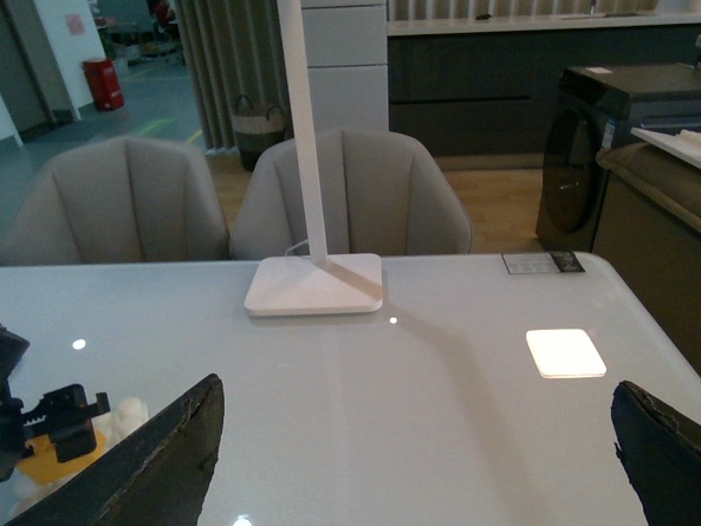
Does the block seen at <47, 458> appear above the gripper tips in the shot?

No.

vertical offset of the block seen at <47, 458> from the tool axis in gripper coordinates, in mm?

Down 239 mm.

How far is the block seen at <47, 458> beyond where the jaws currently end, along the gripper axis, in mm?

182 mm.

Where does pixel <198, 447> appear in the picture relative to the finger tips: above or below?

Below.

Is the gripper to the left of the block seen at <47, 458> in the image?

No.

